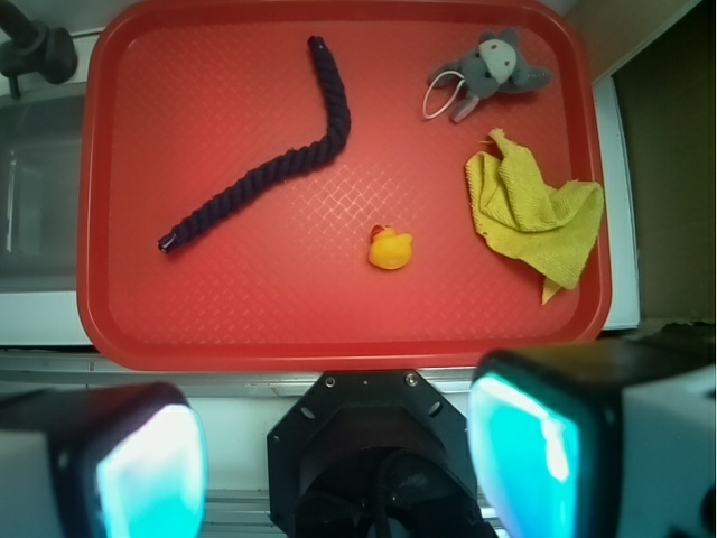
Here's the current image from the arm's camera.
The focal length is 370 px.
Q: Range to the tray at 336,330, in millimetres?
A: It's 280 millimetres away.
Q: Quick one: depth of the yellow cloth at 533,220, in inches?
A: Roughly 10.8 inches from the viewpoint.
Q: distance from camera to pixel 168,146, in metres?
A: 0.283 metres, roughly.
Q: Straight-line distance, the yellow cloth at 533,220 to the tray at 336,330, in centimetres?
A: 17.1 centimetres or so.
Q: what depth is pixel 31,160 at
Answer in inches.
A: Looks like 11.6 inches.
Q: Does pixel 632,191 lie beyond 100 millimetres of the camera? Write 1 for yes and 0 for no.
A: 1
